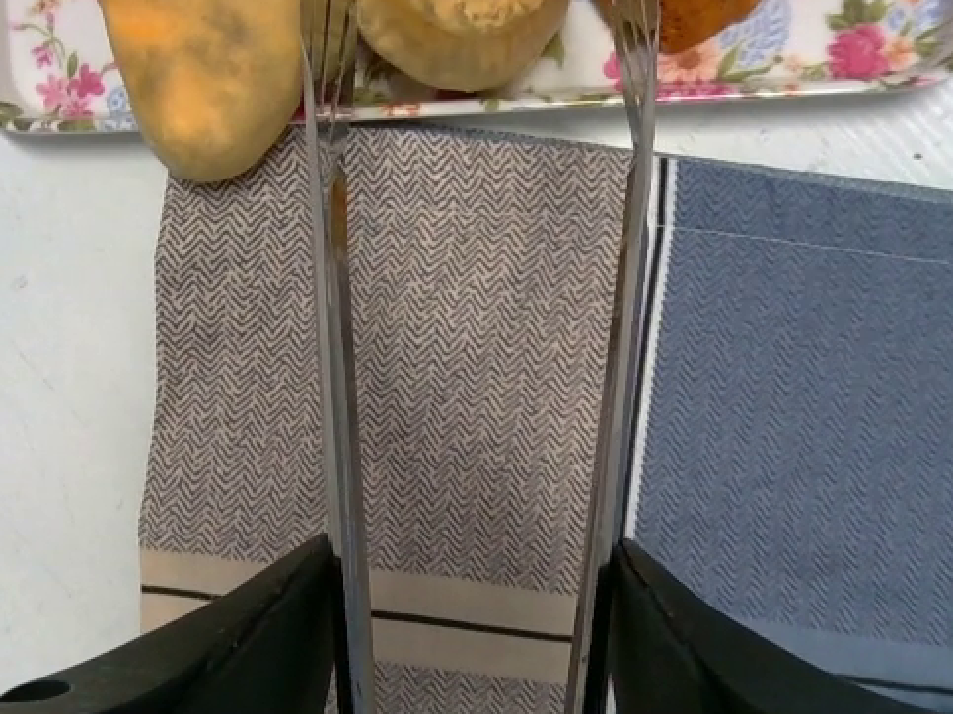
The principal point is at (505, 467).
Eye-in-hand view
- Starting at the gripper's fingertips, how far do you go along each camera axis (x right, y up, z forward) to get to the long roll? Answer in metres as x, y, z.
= [-0.069, 0.114, 0.039]
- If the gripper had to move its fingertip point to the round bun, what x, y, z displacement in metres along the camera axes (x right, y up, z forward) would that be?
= [-0.004, 0.126, 0.038]
